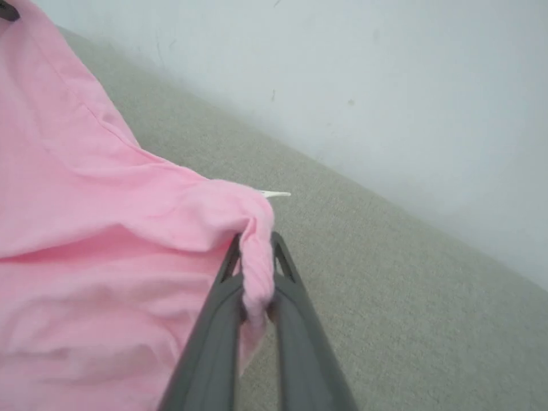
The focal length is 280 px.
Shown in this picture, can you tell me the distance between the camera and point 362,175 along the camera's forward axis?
49.5 cm

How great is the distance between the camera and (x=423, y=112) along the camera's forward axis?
0.383 meters

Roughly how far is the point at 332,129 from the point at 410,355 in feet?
1.132

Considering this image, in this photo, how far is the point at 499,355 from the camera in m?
0.254

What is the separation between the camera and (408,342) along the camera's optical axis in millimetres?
236

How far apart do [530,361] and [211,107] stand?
461 millimetres

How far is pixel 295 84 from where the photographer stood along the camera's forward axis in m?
0.453

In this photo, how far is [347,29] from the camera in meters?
0.367

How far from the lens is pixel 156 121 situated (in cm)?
33.7

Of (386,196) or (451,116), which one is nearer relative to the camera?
(451,116)

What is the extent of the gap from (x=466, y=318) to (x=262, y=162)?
26.2 cm

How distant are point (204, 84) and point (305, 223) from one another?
0.408 meters

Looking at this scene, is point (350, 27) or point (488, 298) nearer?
point (488, 298)

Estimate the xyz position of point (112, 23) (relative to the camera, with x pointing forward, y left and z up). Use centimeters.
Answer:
(58.2, 35.1, 39.6)

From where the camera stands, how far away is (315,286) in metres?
0.244

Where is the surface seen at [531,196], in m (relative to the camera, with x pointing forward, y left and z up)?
(0.381, -0.341, 0.013)

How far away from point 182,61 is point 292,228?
0.455 metres

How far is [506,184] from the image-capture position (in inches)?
15.26

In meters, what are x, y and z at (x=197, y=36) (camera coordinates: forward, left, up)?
(0.493, 0.137, 0.302)

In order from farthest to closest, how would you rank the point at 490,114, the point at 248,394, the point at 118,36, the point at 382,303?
1. the point at 118,36
2. the point at 490,114
3. the point at 382,303
4. the point at 248,394

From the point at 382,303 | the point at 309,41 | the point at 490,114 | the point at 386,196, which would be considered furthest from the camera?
the point at 386,196

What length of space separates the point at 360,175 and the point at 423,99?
158 millimetres
